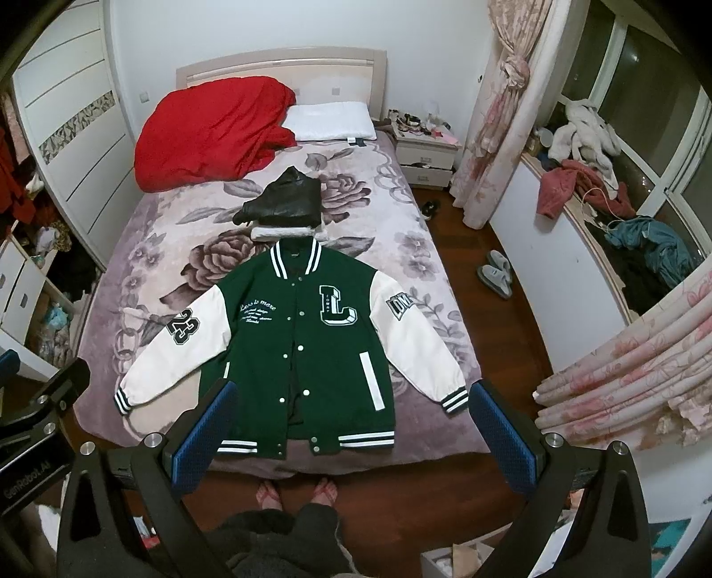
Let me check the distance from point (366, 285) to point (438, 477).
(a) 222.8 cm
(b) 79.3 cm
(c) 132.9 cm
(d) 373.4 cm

b

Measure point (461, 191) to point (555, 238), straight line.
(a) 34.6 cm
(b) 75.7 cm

b

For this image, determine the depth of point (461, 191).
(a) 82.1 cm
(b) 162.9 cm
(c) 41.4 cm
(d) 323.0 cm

b

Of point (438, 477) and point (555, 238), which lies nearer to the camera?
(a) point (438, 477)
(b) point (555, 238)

a

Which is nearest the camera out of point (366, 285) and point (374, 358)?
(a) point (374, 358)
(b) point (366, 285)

a

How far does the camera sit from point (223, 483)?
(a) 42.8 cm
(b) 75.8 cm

b

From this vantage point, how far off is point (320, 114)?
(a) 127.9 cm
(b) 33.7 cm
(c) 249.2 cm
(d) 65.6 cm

a

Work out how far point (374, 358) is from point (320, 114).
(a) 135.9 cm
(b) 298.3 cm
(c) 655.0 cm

a

